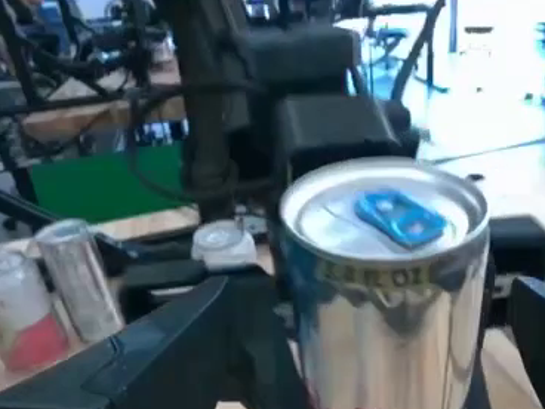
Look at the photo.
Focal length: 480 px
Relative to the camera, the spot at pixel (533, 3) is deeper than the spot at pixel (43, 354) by 3.8 metres.
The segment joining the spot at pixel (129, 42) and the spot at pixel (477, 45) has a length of 4.2 metres.
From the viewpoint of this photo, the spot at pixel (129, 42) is 1.7 metres away.
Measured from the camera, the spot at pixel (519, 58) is 4.4 metres away.
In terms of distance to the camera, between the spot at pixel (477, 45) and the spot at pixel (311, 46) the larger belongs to the spot at pixel (477, 45).
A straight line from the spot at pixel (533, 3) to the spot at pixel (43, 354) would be 5.1 metres long.
